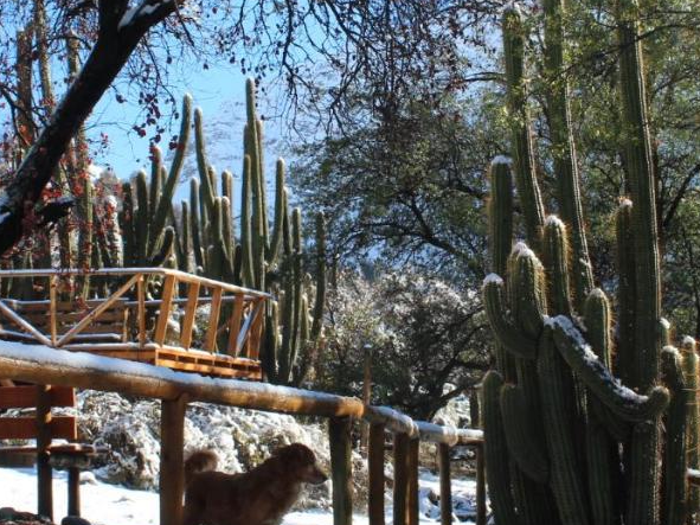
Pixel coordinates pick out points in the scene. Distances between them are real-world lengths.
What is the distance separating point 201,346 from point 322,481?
1755 cm

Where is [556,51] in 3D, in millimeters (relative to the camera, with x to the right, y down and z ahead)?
(1805, -1847, 11205)

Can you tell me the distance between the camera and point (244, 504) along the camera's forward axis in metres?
7.24

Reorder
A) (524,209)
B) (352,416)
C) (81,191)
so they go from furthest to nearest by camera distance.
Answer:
(524,209) > (81,191) > (352,416)

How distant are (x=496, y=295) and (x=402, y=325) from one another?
1506 cm

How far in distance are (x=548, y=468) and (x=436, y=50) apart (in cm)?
378

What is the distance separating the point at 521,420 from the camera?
10.7 m

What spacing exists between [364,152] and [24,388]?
8.19 metres

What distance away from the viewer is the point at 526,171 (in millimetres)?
11705

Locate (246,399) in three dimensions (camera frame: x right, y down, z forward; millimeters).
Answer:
(-508, 677, 6386)

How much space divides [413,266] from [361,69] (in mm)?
14562

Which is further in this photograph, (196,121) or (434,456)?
(434,456)

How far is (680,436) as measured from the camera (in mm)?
10682

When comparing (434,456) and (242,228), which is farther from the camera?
(434,456)

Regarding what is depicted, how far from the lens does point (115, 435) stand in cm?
1809

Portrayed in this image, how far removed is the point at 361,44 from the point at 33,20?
278 cm

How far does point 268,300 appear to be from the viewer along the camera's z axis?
19.8m

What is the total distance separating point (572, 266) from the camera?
38.2ft

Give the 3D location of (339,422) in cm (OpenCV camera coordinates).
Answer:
(-6, 93, 754)

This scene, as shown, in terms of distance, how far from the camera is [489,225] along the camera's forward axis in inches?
470

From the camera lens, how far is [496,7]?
947 centimetres

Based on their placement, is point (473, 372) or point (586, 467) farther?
point (473, 372)

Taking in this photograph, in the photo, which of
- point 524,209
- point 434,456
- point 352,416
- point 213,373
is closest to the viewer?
point 352,416
